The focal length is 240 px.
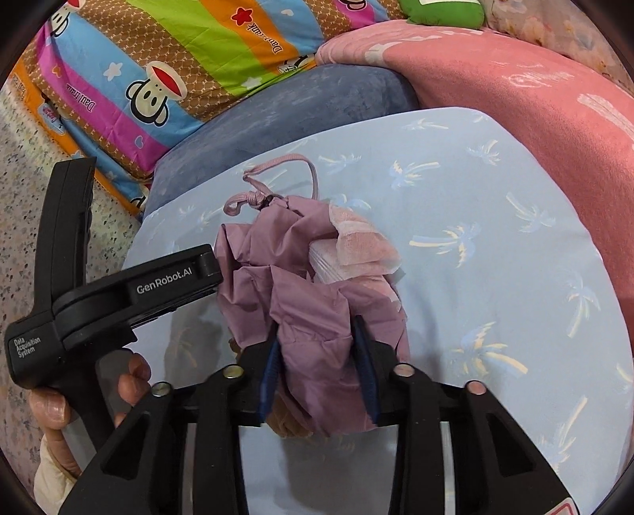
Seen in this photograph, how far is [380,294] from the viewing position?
4.46 inches

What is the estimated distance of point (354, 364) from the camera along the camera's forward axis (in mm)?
92

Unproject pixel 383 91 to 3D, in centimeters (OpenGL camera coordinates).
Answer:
(14.7, 40.1, -44.3)

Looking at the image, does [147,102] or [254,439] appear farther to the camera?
[147,102]

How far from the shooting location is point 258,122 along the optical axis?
0.474 metres

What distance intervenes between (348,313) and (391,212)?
129 millimetres

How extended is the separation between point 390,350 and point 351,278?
0.047 metres

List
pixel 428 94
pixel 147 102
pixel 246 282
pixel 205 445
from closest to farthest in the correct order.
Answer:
pixel 205 445 → pixel 246 282 → pixel 428 94 → pixel 147 102

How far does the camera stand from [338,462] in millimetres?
114

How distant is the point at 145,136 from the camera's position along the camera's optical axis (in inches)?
21.97

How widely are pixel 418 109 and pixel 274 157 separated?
16.70 inches

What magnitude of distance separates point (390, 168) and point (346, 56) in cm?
59.9

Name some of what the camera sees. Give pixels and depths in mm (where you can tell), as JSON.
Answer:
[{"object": "mauve bag", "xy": [313, 317], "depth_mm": 92}, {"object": "pink tissue", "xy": [361, 246], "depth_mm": 129}, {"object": "colourful monkey-print quilt", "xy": [167, 71]}]

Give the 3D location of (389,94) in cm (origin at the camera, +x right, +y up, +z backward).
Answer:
(16.3, 39.8, -45.1)

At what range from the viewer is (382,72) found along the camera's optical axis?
0.431m

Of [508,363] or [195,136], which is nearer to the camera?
[508,363]

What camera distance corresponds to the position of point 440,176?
0.647 feet

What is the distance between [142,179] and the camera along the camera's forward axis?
675 millimetres
